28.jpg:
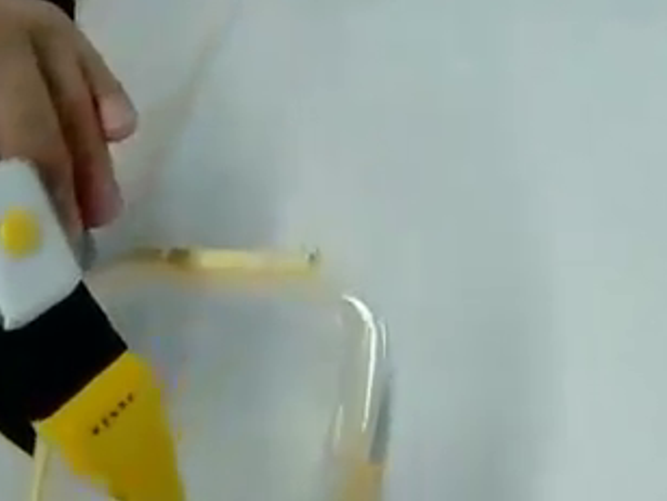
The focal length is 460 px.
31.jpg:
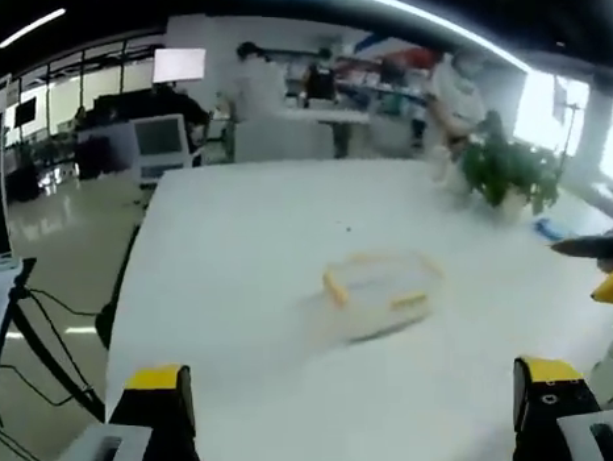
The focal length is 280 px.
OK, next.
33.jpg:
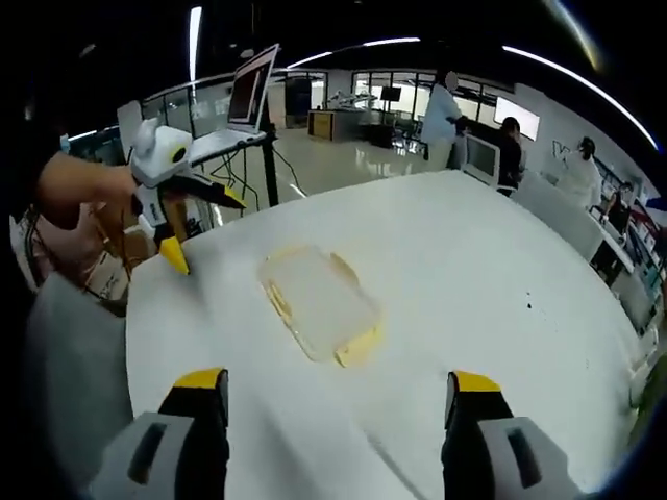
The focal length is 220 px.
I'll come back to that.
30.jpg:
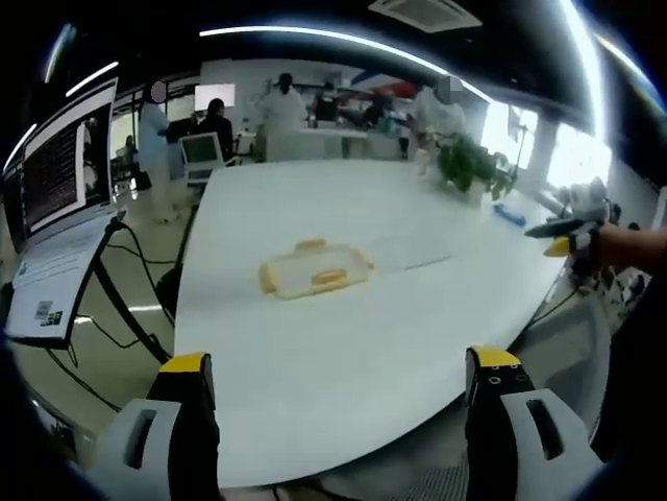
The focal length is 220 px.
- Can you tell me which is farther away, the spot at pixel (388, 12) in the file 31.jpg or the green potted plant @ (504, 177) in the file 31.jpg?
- the spot at pixel (388, 12) in the file 31.jpg
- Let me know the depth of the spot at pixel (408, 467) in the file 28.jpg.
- 179mm
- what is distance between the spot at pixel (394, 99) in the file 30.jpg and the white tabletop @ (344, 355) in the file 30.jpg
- 4967mm
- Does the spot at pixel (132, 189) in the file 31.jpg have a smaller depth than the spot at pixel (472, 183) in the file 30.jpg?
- no
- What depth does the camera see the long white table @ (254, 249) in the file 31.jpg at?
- 561mm
